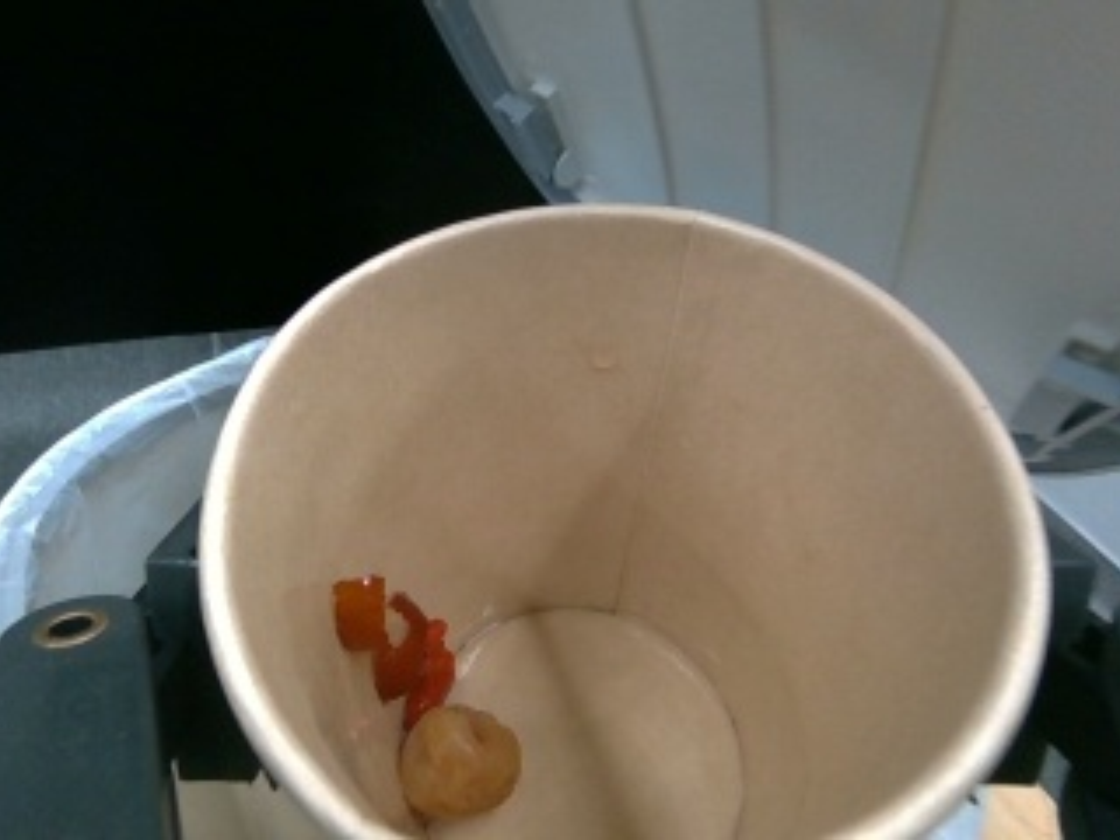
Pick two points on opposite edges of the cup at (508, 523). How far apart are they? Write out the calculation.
Physical size ≈ 7.5 cm
Opposite edges: (204, 523), (1041, 523)
Apparent size = 1041 − 204 = 837 px
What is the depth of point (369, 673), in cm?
10.8
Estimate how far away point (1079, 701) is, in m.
0.067
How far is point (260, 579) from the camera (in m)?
0.074
